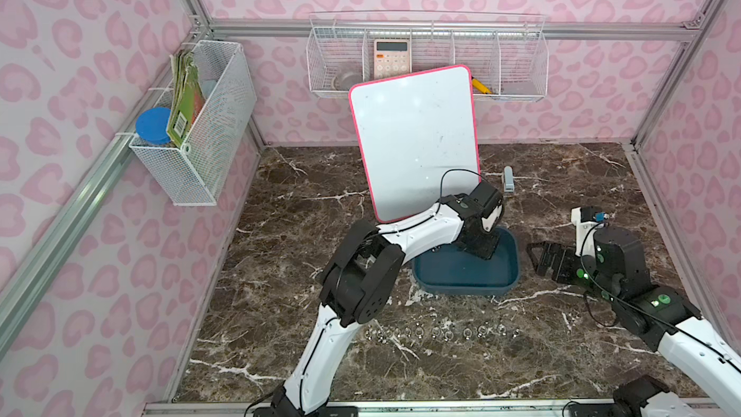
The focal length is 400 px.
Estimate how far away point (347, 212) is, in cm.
107.5
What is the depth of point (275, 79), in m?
1.098
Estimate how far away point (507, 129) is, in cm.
124.1
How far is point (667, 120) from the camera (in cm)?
114.4
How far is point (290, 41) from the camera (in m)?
1.007
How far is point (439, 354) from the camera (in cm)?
83.7
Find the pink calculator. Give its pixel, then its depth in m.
(391, 56), 0.961 m
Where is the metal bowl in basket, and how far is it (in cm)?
(342, 81), 94.7 cm
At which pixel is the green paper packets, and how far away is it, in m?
(193, 104), 0.747 m
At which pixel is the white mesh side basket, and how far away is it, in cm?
(196, 172), 74.2 cm
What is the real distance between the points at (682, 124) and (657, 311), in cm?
72.1
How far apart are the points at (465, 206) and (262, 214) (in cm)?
61.0
